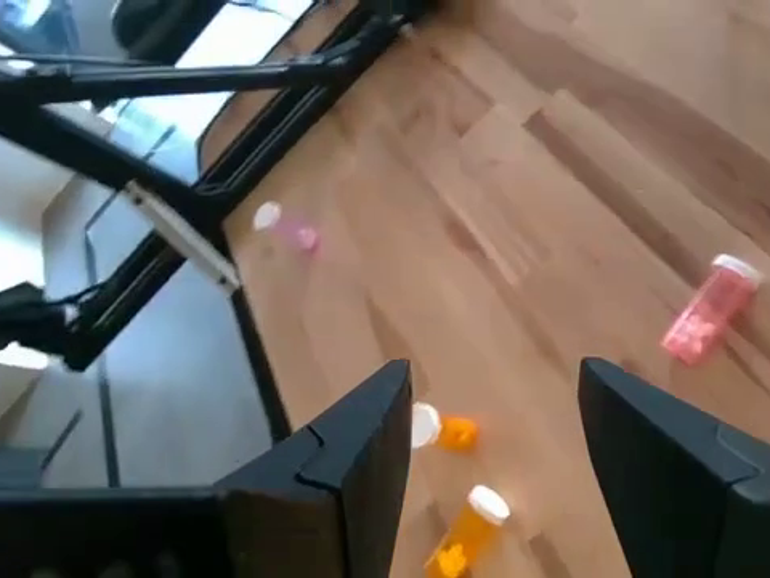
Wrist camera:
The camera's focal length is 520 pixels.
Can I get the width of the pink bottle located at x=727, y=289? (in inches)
0.9in
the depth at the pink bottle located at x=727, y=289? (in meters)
0.295m
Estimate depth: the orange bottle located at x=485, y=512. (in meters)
0.325m
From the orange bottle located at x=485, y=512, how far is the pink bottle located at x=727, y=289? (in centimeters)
19.7cm
